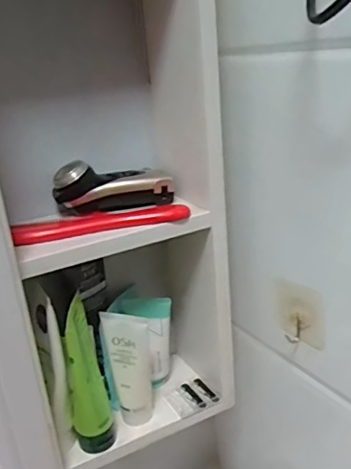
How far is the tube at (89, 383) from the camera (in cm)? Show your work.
Endpoints: (72, 297), (104, 451)
Physical size ~ 14.9 cm
Size in pixels = sqrt((104 - 72)**2 + (451 - 297)**2) = 157 px
Focal length ~ 500 px
Distance = focal length * physical size / size in pixels = 500 * 14.9 / 157 = 47.5 cm
